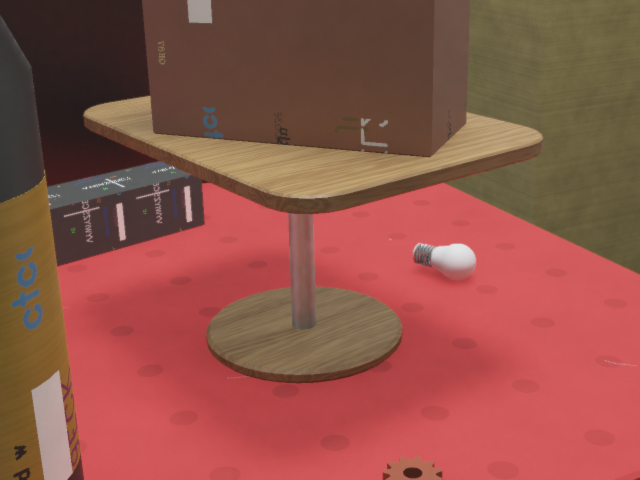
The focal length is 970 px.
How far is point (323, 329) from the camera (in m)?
0.537
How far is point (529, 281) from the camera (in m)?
0.612
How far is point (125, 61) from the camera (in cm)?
74.7
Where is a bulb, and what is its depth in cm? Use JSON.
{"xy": [447, 259], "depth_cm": 60.6}
